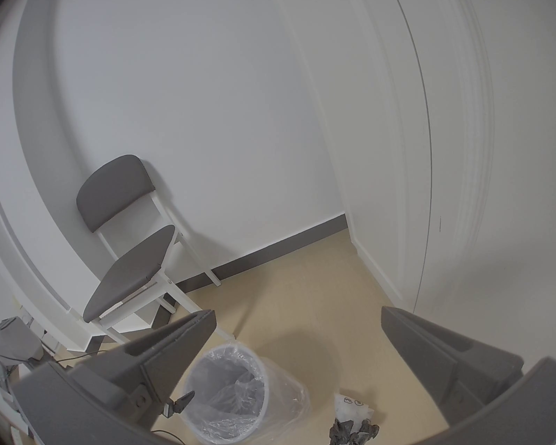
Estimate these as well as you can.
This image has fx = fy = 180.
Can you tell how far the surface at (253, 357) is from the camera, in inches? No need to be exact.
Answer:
13in.
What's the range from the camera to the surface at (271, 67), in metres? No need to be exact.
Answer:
0.56m.
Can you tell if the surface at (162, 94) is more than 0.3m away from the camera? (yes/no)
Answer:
Yes.
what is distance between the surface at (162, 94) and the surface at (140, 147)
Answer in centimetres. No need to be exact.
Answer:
24cm.
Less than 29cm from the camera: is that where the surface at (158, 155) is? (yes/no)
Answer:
No.
